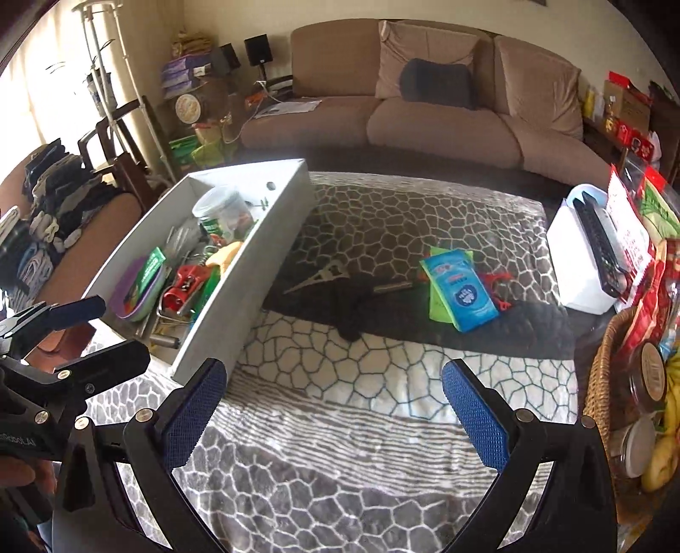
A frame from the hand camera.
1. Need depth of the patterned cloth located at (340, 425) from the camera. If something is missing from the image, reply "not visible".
In camera coordinates, the patterned cloth located at (340, 425) has a depth of 25.8 cm.
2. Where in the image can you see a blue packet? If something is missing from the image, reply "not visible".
(460, 289)
